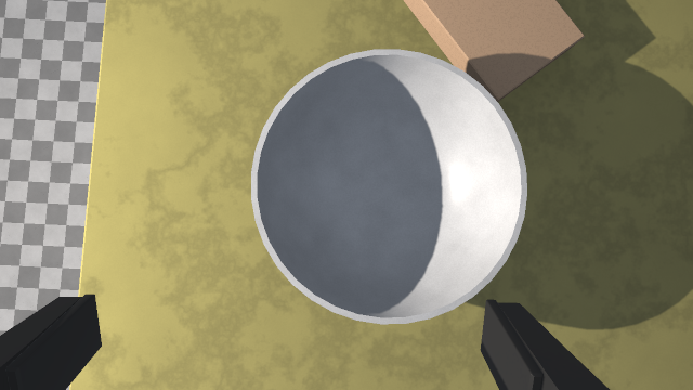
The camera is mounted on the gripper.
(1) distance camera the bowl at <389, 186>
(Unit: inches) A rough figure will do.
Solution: 11 inches
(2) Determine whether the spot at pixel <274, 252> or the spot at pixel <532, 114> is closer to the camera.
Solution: the spot at pixel <274, 252>
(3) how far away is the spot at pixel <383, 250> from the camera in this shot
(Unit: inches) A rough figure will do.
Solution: 11 inches
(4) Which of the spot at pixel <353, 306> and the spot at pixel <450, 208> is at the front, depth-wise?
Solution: the spot at pixel <353, 306>
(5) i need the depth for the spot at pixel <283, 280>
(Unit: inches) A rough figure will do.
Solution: 11 inches
